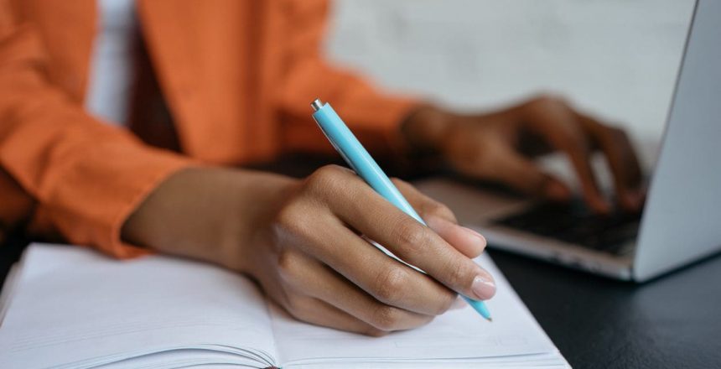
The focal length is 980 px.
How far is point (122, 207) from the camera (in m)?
0.564
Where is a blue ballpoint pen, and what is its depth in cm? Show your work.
Pixel: (369, 173)
Edges: (313, 101), (490, 320)
Span in pixels = √((490 - 313)² + (320 - 101)²) = 282 px
Actual span ≈ 13.3 cm
Depth = focal length × actual span / span in pixels = 980 × 13.3 / 282 = 46.2 cm
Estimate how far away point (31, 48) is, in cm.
67.7
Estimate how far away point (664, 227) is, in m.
0.534
